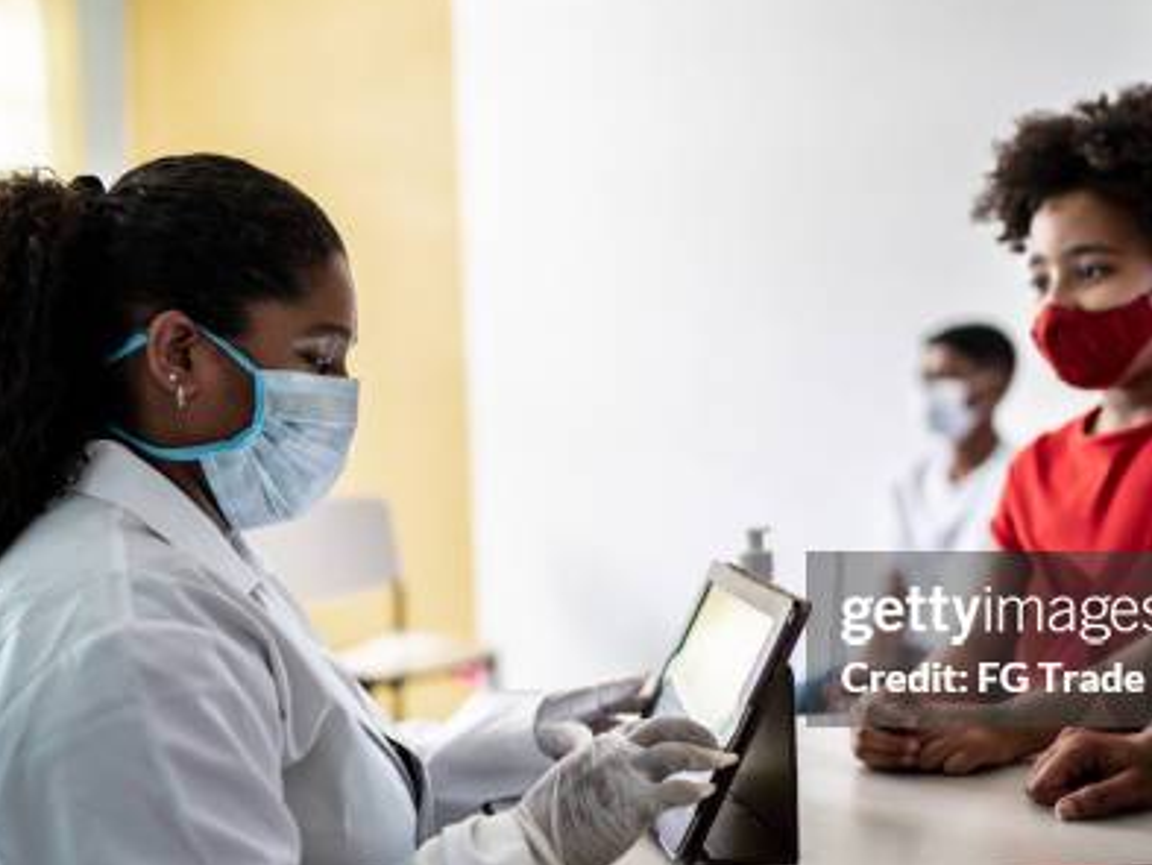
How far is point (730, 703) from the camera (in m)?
1.244
